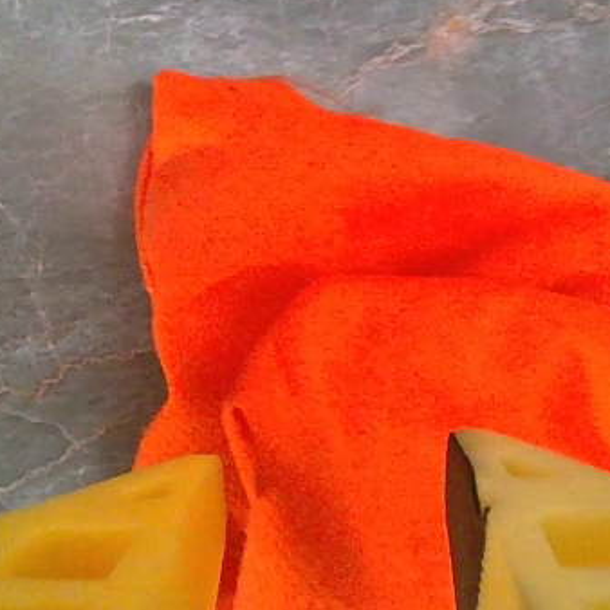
Query: teleop check: sideways distance from claw to the orange cloth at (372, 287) in centimeters? Number only. Use signs: + is right.
Result: 0.7
Query: if the hand moves 9 cm straight ahead, does it still fall short of the orange cloth
Result: No.
